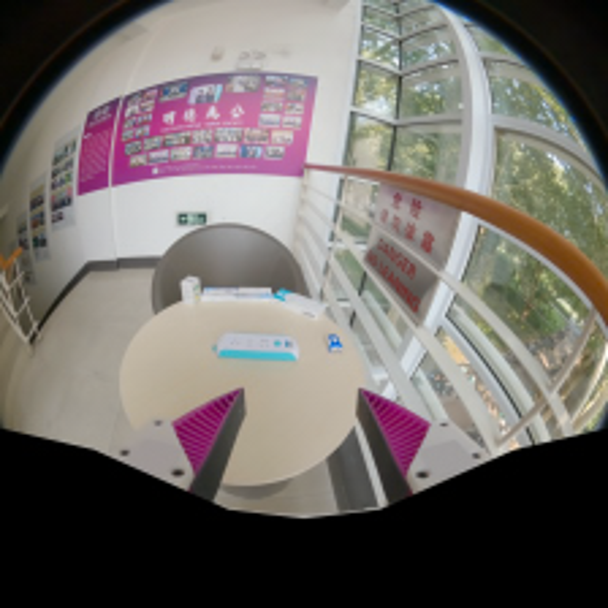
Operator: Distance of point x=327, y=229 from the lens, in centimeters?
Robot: Approx. 254.2cm.
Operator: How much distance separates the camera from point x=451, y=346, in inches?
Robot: Approx. 59.5in.
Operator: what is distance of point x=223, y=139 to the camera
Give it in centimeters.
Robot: Approx. 178.3cm.
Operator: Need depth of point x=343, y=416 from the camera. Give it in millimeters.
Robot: Approx. 431mm.
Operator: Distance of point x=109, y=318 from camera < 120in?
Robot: Yes.
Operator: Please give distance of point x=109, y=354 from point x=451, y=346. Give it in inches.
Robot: Approx. 101.3in.
